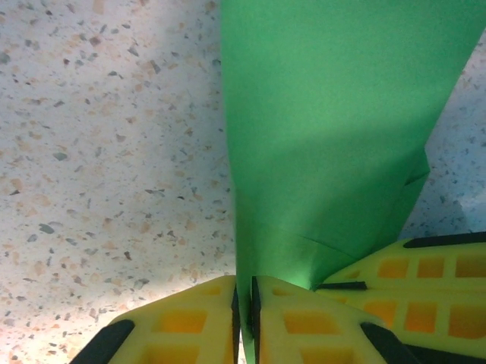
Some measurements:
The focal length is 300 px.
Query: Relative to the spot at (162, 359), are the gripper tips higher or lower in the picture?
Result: Higher
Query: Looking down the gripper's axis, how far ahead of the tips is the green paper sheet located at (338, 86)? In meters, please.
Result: 0.045 m
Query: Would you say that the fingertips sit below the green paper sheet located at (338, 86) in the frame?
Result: Yes
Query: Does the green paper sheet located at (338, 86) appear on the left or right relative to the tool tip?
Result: Right
